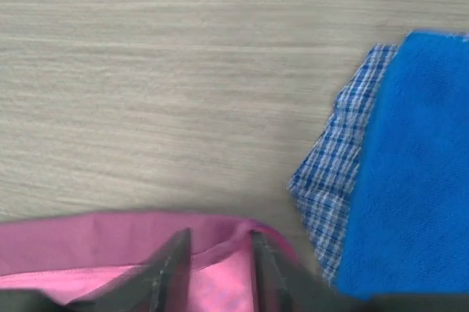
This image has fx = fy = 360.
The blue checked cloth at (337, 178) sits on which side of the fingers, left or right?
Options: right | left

right

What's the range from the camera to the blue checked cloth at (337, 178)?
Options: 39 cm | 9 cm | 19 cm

19 cm

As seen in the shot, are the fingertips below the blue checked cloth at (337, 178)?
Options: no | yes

yes

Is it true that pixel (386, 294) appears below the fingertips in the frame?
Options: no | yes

yes

